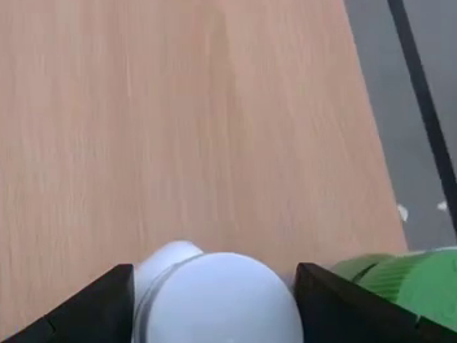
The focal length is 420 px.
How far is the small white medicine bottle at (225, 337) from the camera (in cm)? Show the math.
Actual size ≈ 3.9 cm
Endpoints: (132, 333), (302, 341)
Apparent size = √((302 − 132)² + (341 − 333)²) = 170 px
Depth = focal length × actual size ÷ apparent size = 420 × 3.9 ÷ 170 = 9.6 cm
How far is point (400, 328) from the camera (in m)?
0.069
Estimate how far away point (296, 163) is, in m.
0.209
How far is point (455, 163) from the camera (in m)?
1.528
